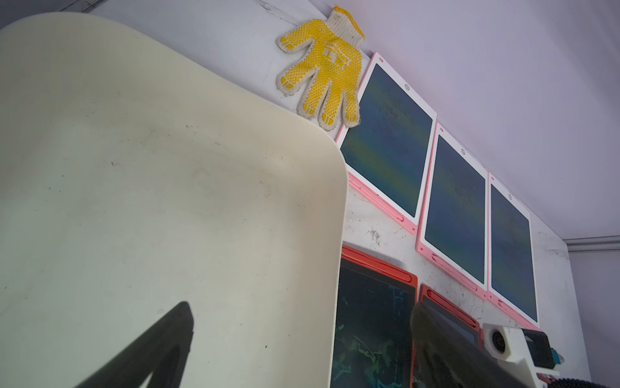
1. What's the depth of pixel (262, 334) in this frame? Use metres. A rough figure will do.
0.21
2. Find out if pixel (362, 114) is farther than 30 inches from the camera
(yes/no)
No
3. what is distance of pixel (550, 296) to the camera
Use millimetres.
516
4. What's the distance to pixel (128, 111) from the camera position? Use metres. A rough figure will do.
0.21
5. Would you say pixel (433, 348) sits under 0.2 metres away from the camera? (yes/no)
Yes
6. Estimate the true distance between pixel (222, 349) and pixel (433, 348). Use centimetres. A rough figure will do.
19
